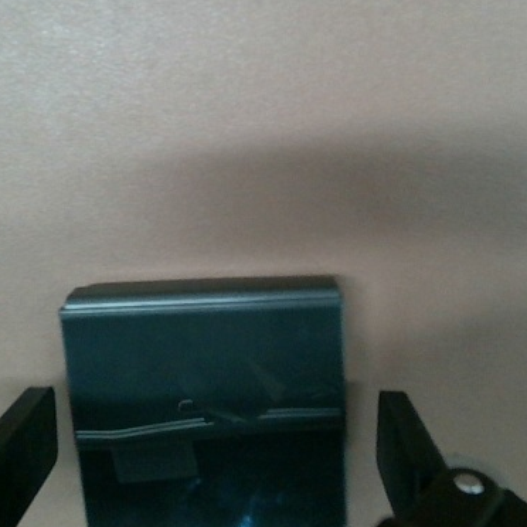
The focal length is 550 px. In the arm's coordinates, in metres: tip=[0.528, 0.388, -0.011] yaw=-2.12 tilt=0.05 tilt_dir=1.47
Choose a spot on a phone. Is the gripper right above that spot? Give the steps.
Phone: pixel (206, 408)
Where the gripper would land: (222, 404)
Offset right in the picture ≈ -0.002 m
Offset up in the picture ≈ 0.009 m
Picture right, in the arm's axes = (cos(yaw), sin(yaw)) = (cos(-2.12), sin(-2.12)) = (-0.522, -0.853)
Picture up, in the arm's axes = (-sin(yaw), cos(yaw)) = (0.853, -0.522)
Move = offset right × picture right + offset up × picture up = -0.002 × (-0.522, -0.853) + 0.009 × (0.853, -0.522) = (0.009, -0.003) m
New position = tip + move = (0.528, 0.388) + (0.009, -0.003) = (0.537, 0.385) m
Distance to move = √(0.009² + (-0.003)²) = 0.009 m
Lined up (within 0.02 m)? 0.009 < 0.02, so yes
